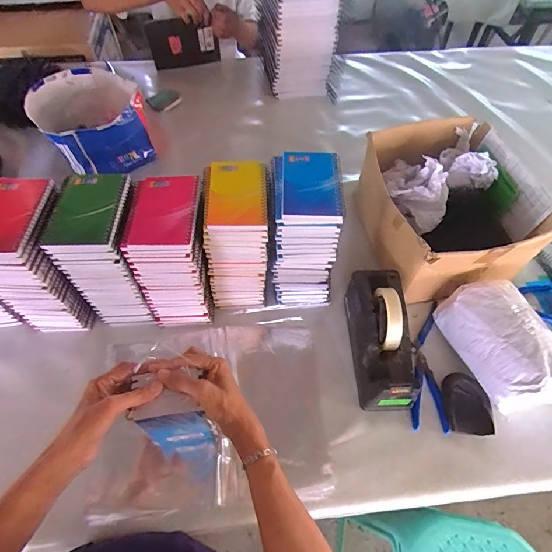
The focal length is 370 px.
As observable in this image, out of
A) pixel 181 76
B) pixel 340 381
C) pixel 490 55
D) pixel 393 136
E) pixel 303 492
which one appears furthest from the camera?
pixel 490 55

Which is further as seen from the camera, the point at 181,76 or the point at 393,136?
the point at 181,76

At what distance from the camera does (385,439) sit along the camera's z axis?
53.3 centimetres

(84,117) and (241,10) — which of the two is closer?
(84,117)

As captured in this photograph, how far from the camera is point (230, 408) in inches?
16.50

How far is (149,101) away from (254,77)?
1.007 ft

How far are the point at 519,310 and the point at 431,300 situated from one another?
0.454ft

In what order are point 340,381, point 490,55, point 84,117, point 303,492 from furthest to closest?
point 490,55
point 84,117
point 340,381
point 303,492

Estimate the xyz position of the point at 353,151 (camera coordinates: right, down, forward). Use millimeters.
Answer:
(186, -300, 878)

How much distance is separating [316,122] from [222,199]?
0.500 meters

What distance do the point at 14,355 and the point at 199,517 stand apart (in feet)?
1.235

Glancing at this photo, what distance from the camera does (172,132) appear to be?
0.846 m

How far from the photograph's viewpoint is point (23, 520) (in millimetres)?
345

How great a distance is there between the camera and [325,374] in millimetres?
595

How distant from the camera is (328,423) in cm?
55.3

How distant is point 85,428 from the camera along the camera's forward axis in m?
0.379

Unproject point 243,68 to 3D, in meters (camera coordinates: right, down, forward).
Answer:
(-0.090, -0.574, 1.011)

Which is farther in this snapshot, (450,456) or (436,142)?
(436,142)

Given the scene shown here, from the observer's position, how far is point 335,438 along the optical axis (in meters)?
0.536

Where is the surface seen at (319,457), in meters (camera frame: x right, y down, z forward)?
(0.062, 0.260, 0.522)

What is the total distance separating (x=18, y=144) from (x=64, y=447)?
2.530 feet

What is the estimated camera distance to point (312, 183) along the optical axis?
511 mm

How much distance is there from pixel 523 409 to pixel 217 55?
109.2 cm
